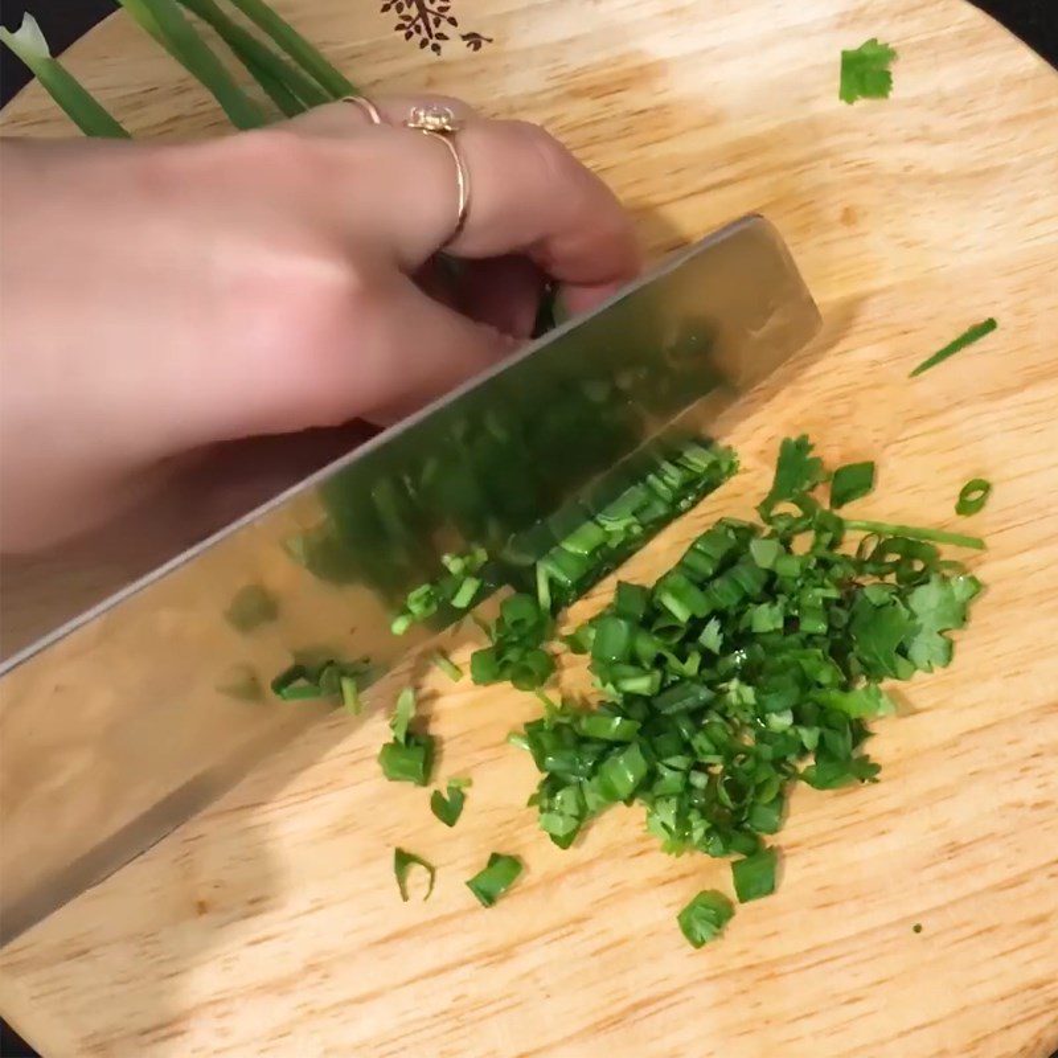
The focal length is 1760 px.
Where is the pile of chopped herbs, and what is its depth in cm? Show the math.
Pixel: (749, 676)
Edge pixels: (562, 847), (915, 529)
Size in pixels = √((915 - 562)² + (847 - 529)²) = 475 px
Actual size ≈ 8.3 cm
Depth = focal length × actual size / size in pixels = 1760 × 8.3 / 475 = 30.8 cm
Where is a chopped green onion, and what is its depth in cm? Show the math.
Pixel: (917, 533)
Edge pixels: (845, 523), (984, 544)
Size in pixels = √((984 - 845)² + (544 - 523)²) = 141 px
Actual size ≈ 2.5 cm
Depth = focal length × actual size / size in pixels = 1760 × 2.5 / 141 = 31.2 cm
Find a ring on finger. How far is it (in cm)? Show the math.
Pixel: (447, 135)
Edge pixels: (430, 103), (466, 222)
Size in pixels = √((466 - 430)² + (222 - 103)²) = 124 px
Actual size ≈ 2.1 cm
Depth = focal length × actual size / size in pixels = 1760 × 2.1 / 124 = 29.8 cm
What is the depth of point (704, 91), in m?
0.339
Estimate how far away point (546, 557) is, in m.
0.320
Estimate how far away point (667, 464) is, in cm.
32.4
